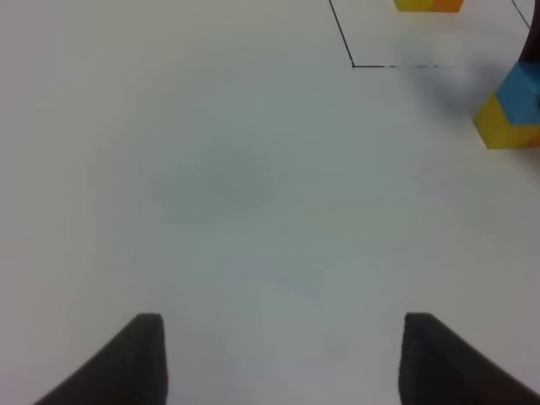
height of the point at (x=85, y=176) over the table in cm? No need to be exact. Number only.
0

